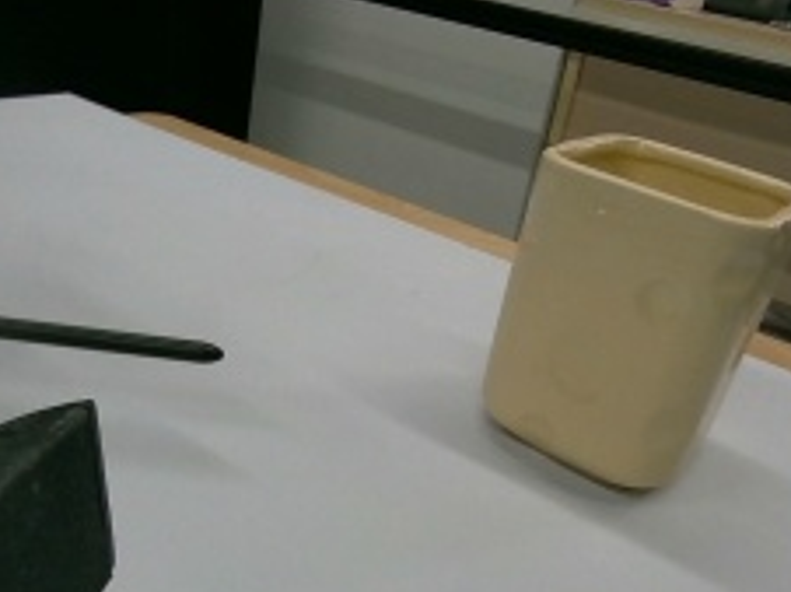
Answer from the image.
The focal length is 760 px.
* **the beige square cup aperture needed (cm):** 8.4
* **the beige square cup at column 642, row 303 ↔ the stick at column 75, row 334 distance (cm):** 19.0
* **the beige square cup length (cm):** 13.2
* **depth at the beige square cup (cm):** 24.4
